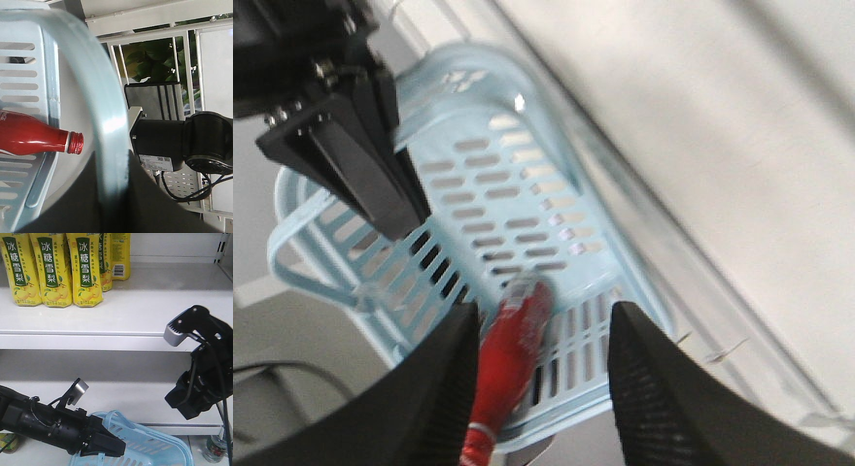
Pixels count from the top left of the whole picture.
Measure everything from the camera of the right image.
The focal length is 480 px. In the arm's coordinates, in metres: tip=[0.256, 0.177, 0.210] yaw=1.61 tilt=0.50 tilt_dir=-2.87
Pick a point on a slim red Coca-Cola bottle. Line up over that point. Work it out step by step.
Slim red Coca-Cola bottle: at (516, 341)
Where the gripper would land: (580, 292)
Error right in the image: about -0.052 m
Error up in the image: about -0.039 m
Image right, in the arm's axes = (cos(yaw), sin(yaw)) = (cos(1.61), sin(1.61)) = (-0.039, 0.999)
Image up, in the arm's axes = (-sin(yaw), cos(yaw)) = (-0.999, -0.039)
Move = error right * image right + error up * image up = -0.052 * (-0.039, 0.999) + (-0.039) * (-0.999, -0.039) = (0.041, -0.050) m
Target = tip + move = (0.256, 0.177) + (0.041, -0.050) = (0.297, 0.127) m
Distance to move = sqrt(0.041^2 + (-0.050)^2) = 0.065 m
Lined up before the move (within 0.02 m)? 0.065 >= 0.02, so no
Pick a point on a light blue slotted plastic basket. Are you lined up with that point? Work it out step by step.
Light blue slotted plastic basket: at (525, 184)
Where the gripper would land: (580, 292)
Error right in the image: about -0.050 m
Error up in the image: about 0.099 m
Image right, in the arm's axes = (cos(yaw), sin(yaw)) = (cos(1.61), sin(1.61)) = (-0.039, 0.999)
Image up, in the arm's axes = (-sin(yaw), cos(yaw)) = (-0.999, -0.039)
Move = error right * image right + error up * image up = -0.050 * (-0.039, 0.999) + 0.099 * (-0.999, -0.039) = (-0.097, -0.054) m
Target = tip + move = (0.256, 0.177) + (-0.097, -0.054) = (0.159, 0.123) m
Distance to move = sqrt((-0.097)^2 + (-0.054)^2) = 0.111 m
Lined up (within 0.02 m)? 0.111 >= 0.02, so no
